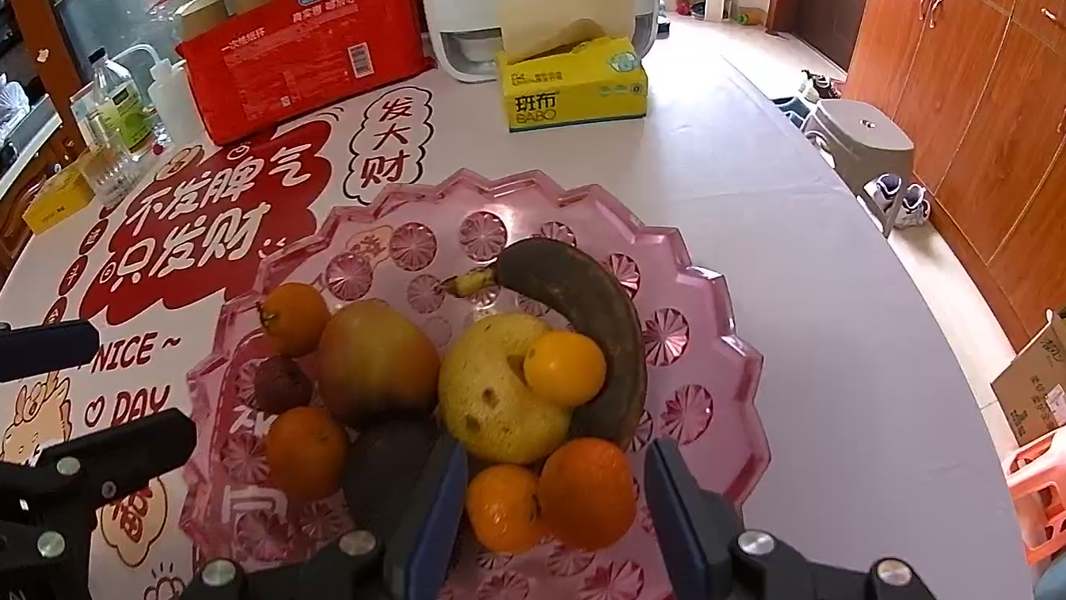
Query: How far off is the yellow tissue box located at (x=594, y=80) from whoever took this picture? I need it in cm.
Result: 39.1 centimetres
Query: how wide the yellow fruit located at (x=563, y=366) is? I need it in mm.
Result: 35 millimetres
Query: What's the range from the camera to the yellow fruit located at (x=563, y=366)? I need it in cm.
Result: 19.7 centimetres
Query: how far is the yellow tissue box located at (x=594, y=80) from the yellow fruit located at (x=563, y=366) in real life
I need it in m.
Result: 0.305 metres
